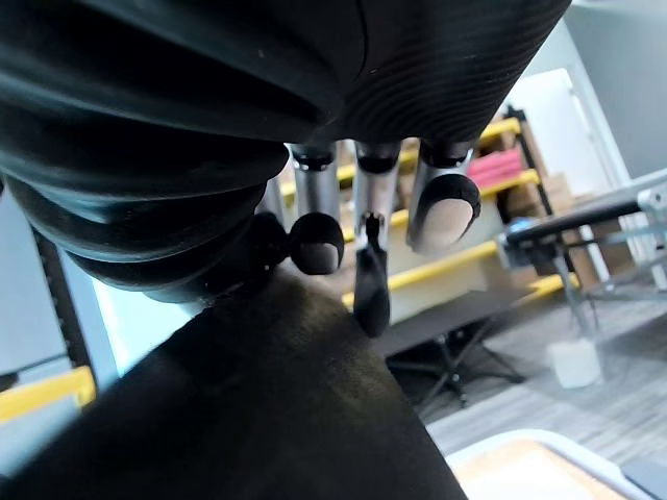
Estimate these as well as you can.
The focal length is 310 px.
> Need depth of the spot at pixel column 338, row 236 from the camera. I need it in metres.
Roughly 0.117 m from the viewpoint.
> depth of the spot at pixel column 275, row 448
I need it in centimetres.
It's 6.1 cm away.
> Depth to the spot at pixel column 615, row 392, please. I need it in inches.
Its depth is about 43.1 in.
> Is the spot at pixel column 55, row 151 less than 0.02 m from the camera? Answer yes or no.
no
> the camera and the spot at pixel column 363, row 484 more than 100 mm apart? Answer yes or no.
no
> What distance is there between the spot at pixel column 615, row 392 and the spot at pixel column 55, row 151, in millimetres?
Around 1554 mm.
